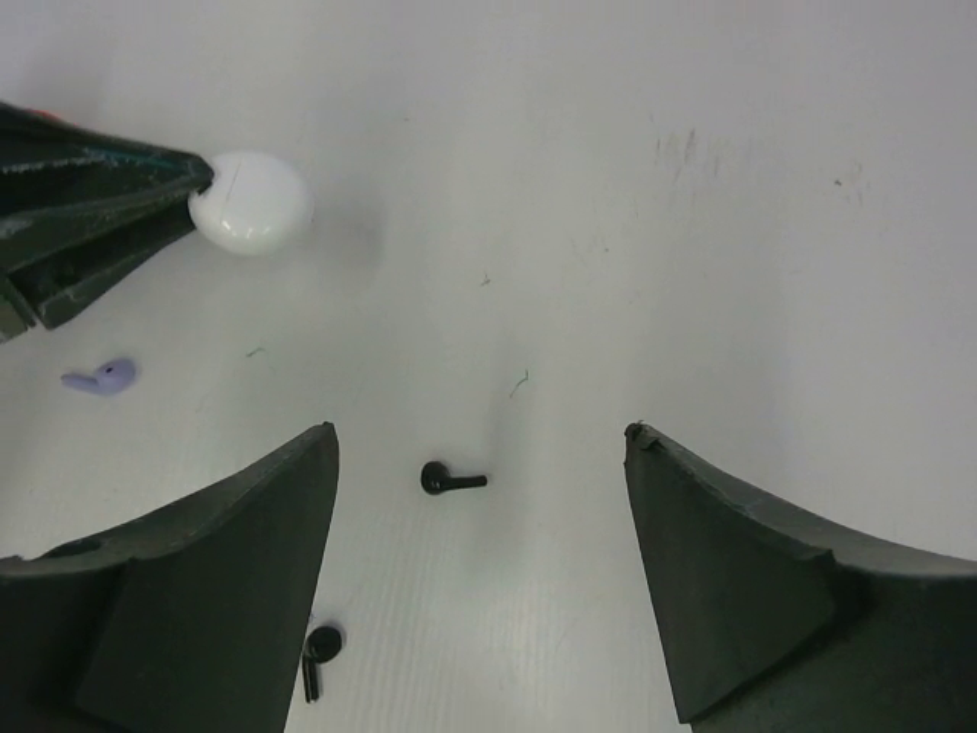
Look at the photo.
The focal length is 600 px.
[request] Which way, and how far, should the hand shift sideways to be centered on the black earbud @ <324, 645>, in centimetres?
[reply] 7.3 to the left
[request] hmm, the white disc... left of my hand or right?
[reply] left
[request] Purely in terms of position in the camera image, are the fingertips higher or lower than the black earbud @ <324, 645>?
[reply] higher
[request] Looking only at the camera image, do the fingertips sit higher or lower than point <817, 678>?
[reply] higher
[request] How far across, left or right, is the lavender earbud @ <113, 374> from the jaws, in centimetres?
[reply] 17.7 to the left
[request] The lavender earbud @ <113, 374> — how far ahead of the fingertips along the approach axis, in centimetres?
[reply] 9.5
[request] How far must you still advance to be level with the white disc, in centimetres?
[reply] 11.9
